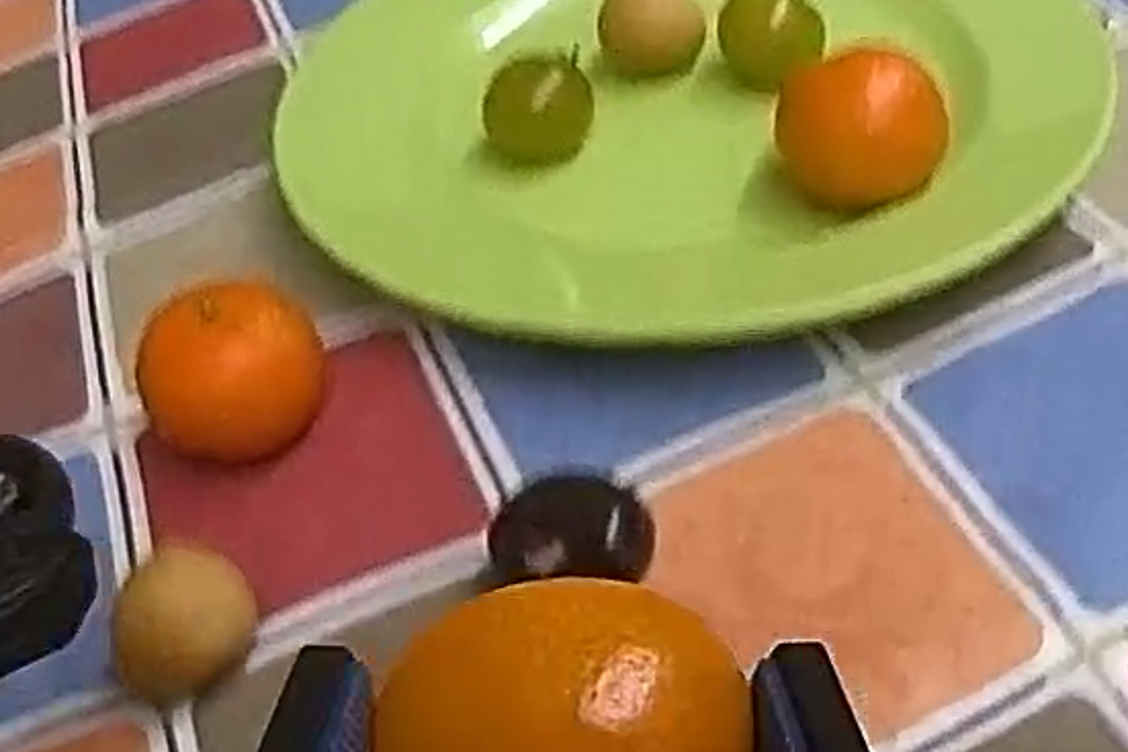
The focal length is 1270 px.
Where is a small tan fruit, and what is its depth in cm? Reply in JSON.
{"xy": [183, 623], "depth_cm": 21.2}
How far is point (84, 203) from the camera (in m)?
0.354
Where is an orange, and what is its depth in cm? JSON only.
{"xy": [557, 734], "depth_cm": 11.4}
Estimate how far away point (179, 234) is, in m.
0.331
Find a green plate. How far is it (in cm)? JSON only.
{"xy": [670, 234], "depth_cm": 29.2}
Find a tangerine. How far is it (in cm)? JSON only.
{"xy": [864, 123], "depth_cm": 26.5}
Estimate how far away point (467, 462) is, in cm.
25.4
